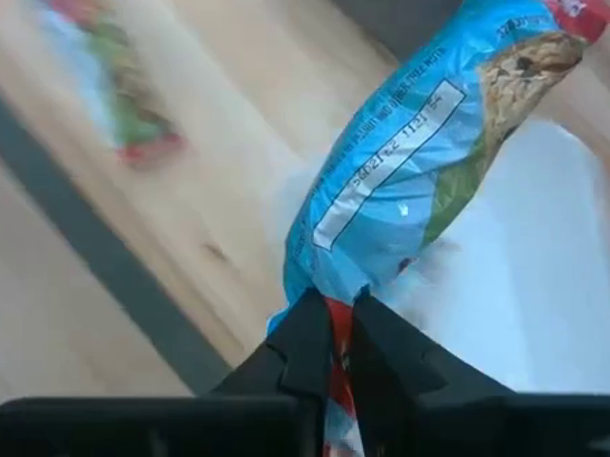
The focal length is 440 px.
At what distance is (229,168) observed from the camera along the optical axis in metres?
0.265

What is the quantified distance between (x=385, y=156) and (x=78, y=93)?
23.4cm

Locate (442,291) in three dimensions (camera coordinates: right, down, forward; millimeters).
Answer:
(82, 38, 269)

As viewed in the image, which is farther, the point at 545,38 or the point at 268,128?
the point at 268,128

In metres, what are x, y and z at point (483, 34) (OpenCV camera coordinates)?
(0.036, -0.039, 0.091)

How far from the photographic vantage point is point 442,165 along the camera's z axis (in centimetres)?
9.7

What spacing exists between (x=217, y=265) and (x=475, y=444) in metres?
0.231

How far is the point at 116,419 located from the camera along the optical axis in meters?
0.035

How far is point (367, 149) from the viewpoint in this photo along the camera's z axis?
0.098 m

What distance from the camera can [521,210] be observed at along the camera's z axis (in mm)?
268

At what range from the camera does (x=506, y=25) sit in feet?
0.293

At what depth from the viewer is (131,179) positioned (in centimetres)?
26.2

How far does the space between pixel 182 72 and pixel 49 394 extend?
0.683 ft

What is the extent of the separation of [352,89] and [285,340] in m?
0.223

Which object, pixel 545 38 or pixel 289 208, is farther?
pixel 289 208

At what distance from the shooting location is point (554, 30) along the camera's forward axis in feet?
0.288

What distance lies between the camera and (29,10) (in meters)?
0.260

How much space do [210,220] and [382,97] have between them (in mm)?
182

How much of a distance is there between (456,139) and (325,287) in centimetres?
4.2

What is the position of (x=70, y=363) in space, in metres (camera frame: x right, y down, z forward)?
(-0.140, 0.081, 0.258)
